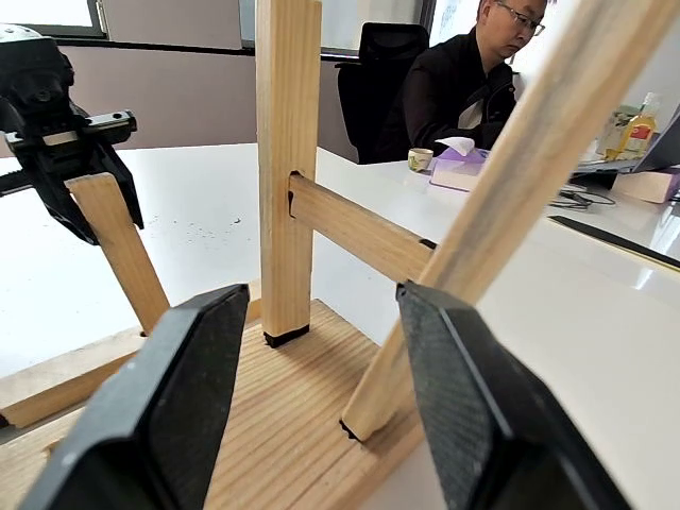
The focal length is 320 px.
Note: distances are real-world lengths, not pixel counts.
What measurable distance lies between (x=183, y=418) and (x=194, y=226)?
0.427 metres

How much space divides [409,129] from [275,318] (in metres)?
0.921

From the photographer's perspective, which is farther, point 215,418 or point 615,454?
point 615,454

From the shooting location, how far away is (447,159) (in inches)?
25.59

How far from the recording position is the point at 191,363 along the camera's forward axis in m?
0.067

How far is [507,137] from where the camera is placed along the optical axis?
0.104 m

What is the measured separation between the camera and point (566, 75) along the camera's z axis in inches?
3.54

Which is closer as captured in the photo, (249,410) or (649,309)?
(249,410)

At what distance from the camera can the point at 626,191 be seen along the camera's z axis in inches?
27.09

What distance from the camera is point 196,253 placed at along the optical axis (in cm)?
39.1

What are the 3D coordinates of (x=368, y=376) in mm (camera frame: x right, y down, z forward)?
(19, 55, 172)

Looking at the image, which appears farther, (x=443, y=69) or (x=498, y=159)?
(x=443, y=69)

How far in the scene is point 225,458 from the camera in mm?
176

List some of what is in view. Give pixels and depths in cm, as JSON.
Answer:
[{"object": "wooden legs", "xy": [286, 159], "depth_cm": 20.1}, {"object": "bottle", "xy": [640, 124], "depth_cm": 84.6}]

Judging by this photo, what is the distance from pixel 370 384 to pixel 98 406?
0.441 ft

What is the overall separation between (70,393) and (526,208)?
27.8 centimetres

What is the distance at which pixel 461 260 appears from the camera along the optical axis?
0.399 ft

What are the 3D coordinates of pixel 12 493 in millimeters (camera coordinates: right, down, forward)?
(-156, 108, 150)
